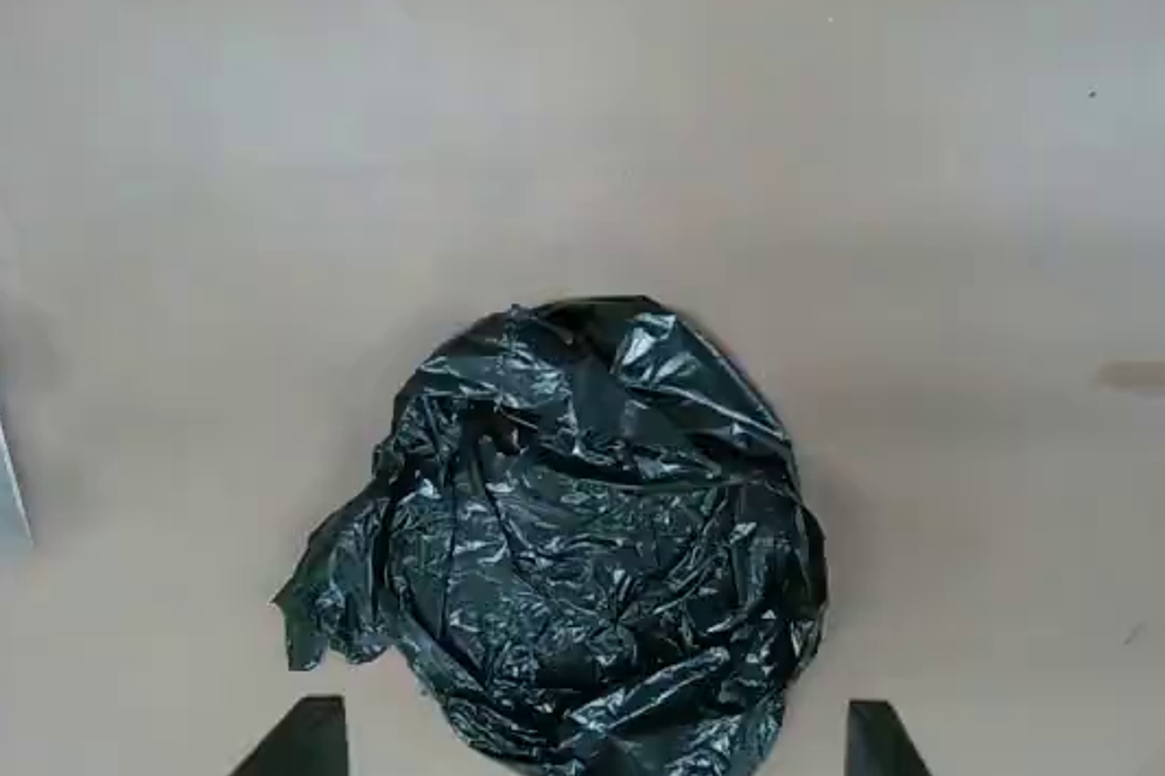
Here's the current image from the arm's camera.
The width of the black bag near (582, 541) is 33.0 centimetres.
